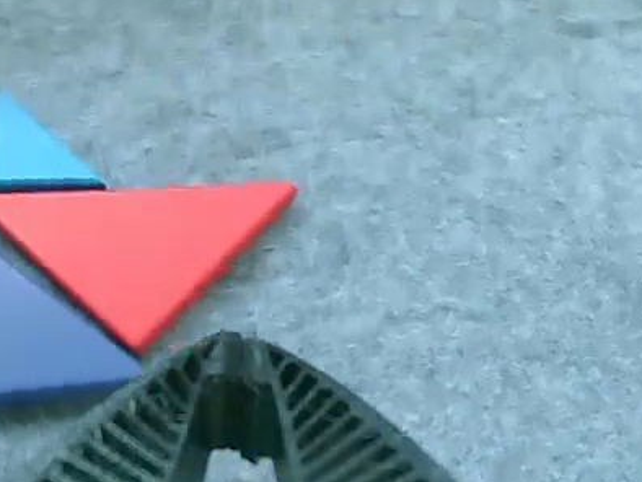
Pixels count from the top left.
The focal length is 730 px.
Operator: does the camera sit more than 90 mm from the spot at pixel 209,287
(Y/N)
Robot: Y
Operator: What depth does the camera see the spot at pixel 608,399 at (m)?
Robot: 0.216 m
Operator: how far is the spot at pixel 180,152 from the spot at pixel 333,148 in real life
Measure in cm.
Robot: 4.9 cm
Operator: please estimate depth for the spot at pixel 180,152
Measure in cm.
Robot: 23.1 cm
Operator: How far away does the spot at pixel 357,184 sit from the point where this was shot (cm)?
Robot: 23.4 cm
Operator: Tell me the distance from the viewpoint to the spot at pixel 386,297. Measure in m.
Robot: 0.220 m
